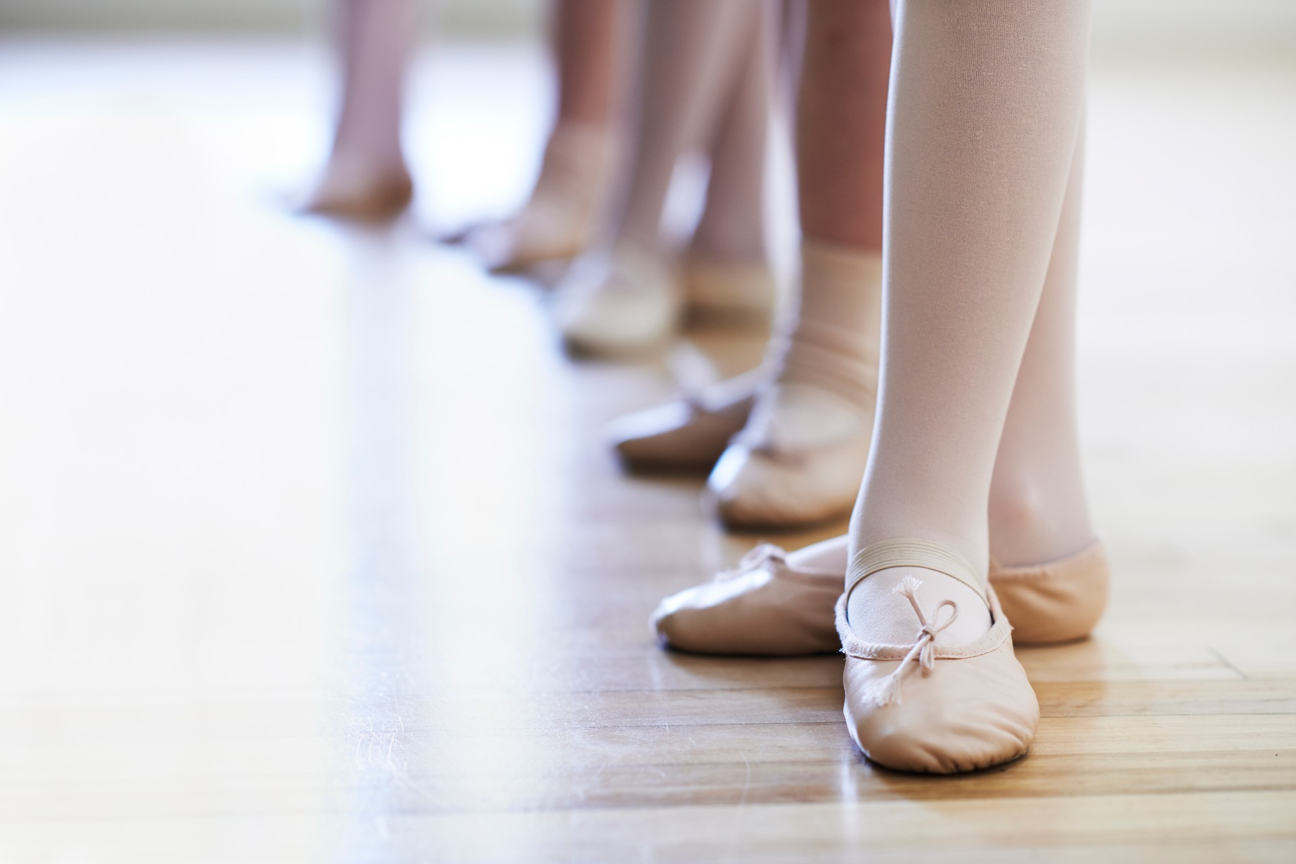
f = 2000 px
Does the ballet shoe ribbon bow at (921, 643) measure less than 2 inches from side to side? yes
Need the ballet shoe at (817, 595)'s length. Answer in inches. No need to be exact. 7
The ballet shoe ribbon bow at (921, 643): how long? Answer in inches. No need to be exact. 2
